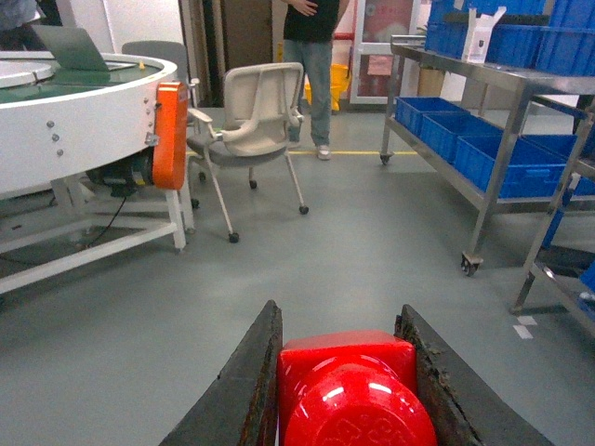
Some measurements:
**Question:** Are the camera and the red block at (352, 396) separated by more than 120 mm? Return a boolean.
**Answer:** false

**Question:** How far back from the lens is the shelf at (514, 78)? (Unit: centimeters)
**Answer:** 137.3 cm

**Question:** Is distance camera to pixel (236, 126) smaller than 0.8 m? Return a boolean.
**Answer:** false

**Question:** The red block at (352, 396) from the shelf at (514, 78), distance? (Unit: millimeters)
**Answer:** 1638 mm

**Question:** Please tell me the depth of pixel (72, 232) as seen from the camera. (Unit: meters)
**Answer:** 1.911 m

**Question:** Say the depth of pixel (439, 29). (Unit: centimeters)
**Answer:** 223.1 cm

